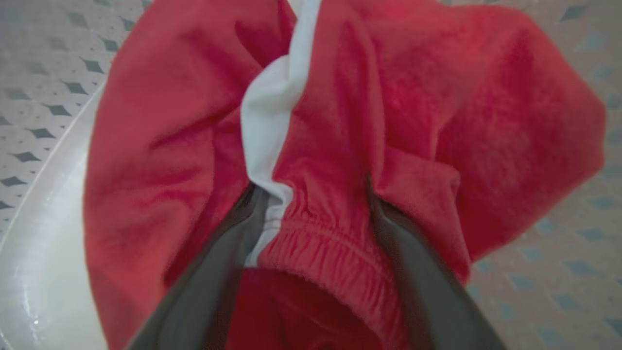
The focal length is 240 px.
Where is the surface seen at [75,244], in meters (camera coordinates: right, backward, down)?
(-0.128, -0.123, 0.041)

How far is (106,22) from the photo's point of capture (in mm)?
91

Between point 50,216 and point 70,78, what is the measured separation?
0.234ft

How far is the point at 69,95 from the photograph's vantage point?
9.5cm

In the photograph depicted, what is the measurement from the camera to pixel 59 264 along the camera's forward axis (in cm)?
11.9

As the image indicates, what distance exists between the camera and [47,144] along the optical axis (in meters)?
0.097

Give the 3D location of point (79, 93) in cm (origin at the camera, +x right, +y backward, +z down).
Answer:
(-10.0, -9.8, -3.2)

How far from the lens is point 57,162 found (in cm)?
10.4

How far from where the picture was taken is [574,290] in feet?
0.263

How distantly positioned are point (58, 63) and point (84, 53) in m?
0.010

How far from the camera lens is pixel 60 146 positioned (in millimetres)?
102

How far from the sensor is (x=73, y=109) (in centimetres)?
9.9

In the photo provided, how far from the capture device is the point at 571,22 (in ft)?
0.259

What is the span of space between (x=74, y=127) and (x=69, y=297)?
0.093 m

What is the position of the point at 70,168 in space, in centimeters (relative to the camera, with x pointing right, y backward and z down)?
(-11.8, -11.1, 0.0)

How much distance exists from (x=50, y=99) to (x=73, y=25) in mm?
31

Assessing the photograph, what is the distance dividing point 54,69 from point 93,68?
0.56 inches
